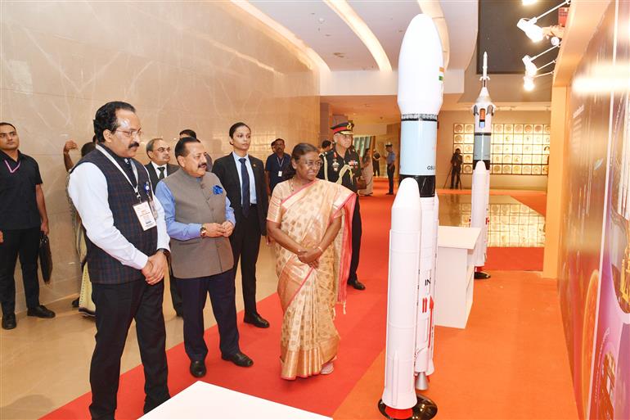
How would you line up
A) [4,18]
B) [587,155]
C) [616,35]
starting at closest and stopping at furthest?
[616,35] < [587,155] < [4,18]

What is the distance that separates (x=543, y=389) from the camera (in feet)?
10.3

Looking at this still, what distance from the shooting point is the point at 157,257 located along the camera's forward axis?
2537mm

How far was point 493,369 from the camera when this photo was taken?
3.44 metres

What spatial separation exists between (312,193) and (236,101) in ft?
18.8

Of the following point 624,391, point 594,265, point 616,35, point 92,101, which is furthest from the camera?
point 92,101

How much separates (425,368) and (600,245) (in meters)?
1.33

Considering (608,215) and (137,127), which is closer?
(608,215)

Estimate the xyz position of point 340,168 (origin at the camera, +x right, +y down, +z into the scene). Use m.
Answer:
(0.26, -0.43, 5.00)

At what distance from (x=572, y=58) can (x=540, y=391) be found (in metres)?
2.58

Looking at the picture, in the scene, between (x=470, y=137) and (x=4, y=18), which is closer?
(x=4, y=18)

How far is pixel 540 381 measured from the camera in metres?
3.26

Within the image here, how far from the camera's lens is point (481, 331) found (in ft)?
13.8

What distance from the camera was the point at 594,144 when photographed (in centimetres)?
259

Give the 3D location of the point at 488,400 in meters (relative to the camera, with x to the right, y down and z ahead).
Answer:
(1.06, 1.16, 2.98)

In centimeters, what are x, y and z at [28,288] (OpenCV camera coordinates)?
(-257, 70, 438)

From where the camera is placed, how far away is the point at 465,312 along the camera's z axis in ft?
13.9

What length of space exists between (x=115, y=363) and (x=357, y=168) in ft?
10.7

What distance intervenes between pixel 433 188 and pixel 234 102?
6.13 m

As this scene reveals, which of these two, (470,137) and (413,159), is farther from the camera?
(470,137)

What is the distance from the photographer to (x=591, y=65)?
9.55ft

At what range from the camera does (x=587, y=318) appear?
2.49 metres

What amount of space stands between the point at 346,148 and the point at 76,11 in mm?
3091
